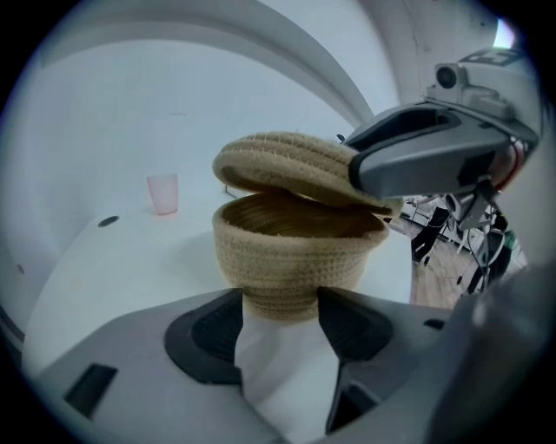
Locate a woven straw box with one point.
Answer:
(295, 251)

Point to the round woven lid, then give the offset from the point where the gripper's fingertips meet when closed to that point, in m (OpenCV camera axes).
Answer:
(287, 165), offset (-0.004, -0.081, -0.050)

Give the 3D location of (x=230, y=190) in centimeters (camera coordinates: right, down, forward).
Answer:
(-18.6, -12.0, 46.7)

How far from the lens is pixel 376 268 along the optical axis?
18.3 centimetres

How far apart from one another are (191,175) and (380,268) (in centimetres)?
57.4

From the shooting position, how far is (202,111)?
322mm

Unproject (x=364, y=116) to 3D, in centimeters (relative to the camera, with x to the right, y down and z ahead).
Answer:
(80.6, -101.4, 91.9)

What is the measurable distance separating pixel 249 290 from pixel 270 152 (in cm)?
9.9

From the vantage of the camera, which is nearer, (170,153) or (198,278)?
(198,278)

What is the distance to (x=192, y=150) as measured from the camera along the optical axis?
1.179 feet

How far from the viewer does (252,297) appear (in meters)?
0.107

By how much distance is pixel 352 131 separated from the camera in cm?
97.4

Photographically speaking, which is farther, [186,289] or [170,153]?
[170,153]

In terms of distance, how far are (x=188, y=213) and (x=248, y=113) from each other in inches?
17.53

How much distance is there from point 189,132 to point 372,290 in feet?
1.971

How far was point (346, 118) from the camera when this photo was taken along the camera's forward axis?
841 millimetres

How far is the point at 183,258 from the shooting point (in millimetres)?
160

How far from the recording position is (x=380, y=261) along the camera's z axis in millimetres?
201
